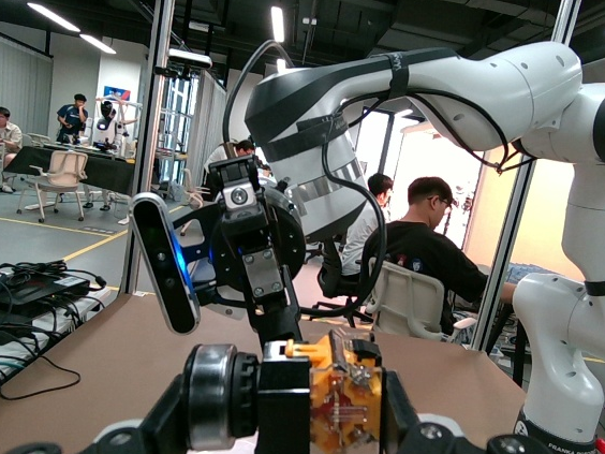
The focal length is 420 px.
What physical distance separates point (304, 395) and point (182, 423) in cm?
4.4

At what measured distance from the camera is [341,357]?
0.138 m

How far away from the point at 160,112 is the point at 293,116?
0.921m

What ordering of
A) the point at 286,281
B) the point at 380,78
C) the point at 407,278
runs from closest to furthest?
the point at 286,281 → the point at 380,78 → the point at 407,278

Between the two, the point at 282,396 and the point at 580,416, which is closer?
the point at 282,396

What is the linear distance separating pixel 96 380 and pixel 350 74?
79.3 cm

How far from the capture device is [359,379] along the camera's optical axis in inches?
5.19

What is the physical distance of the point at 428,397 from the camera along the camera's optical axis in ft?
3.366

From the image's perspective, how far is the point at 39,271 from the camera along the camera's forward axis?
3.922 feet

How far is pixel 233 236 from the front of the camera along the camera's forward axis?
1.165 feet

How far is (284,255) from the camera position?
1.278 feet

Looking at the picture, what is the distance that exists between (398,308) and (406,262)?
23.6cm

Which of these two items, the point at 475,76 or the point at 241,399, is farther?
the point at 475,76

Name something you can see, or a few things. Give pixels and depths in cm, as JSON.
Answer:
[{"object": "switch", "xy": [324, 404], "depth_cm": 13.1}]

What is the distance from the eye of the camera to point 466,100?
460 mm

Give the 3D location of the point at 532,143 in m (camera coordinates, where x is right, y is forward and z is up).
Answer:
(0.326, 0.578, 0.118)

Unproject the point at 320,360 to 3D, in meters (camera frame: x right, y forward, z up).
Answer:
(0.006, 0.139, -0.045)

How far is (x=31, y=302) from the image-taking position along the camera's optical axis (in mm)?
1058
